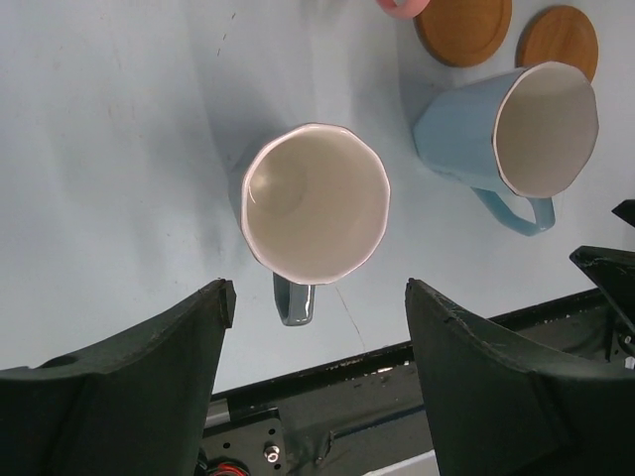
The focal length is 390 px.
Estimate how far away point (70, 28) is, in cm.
24.1
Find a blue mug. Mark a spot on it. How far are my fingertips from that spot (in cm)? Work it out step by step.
Where the fingertips would meet: pixel (316, 287), depth: about 14.9 cm
Blue mug: pixel (514, 133), depth: about 29.0 cm
Forward = object depth - fingertip depth = 29.0 - 14.9 = 14.1 cm
Right of the fingertips: about 14.8 cm
Down from the fingertips: about -9.9 cm
Straight-line distance = sqrt(forward^2 + right^2 + down^2) = sqrt(14.1^2 + 14.8^2 + (-9.9)^2) = 22.7 cm
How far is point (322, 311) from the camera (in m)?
0.347
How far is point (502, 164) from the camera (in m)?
0.288
